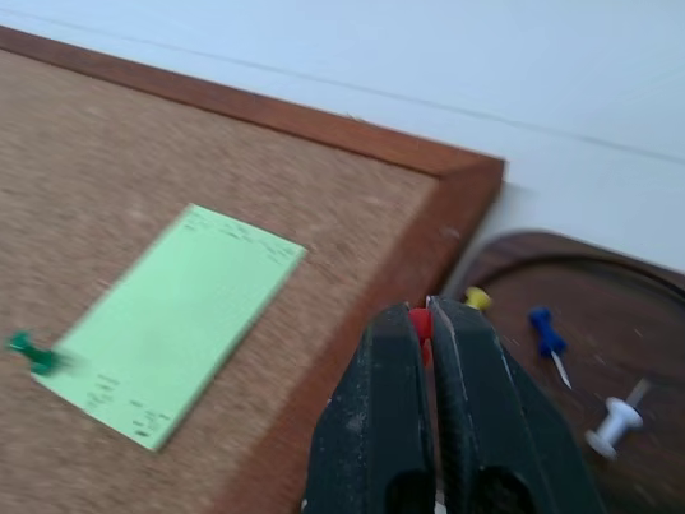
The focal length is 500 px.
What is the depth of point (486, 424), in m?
0.06
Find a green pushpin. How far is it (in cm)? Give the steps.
Position in the image: (44, 360)
Opposite edges: (15, 334), (50, 369)
Span in the image = √((50 − 15)² + (369 − 334)²) = 49 px
Real span ≈ 1.4 cm
Depth = focal length × real span ÷ span in the image = 500 × 1.4 ÷ 49 = 14.3 cm
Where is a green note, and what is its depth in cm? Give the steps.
Position in the image: (140, 356)
Opposite edges: (93, 416), (238, 221)
Span in the image = √((238 − 93)² + (416 − 221)²) = 243 px
Real span ≈ 7.7 cm
Depth = focal length × real span ÷ span in the image = 500 × 7.7 ÷ 243 = 15.8 cm
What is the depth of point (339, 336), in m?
0.15
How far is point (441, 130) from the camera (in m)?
0.22
